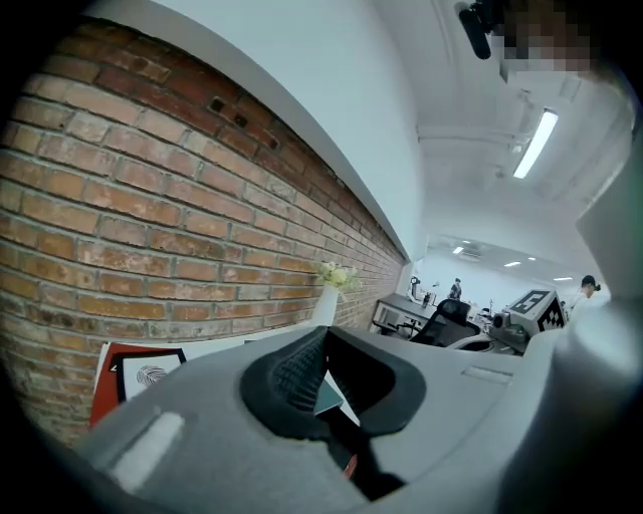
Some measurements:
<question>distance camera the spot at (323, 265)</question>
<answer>614 mm</answer>
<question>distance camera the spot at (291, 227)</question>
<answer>528 mm</answer>
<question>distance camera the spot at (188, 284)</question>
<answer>302 mm</answer>
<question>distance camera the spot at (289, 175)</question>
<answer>468 mm</answer>
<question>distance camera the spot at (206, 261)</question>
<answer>331 mm</answer>
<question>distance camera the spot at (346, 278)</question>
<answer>576 mm</answer>
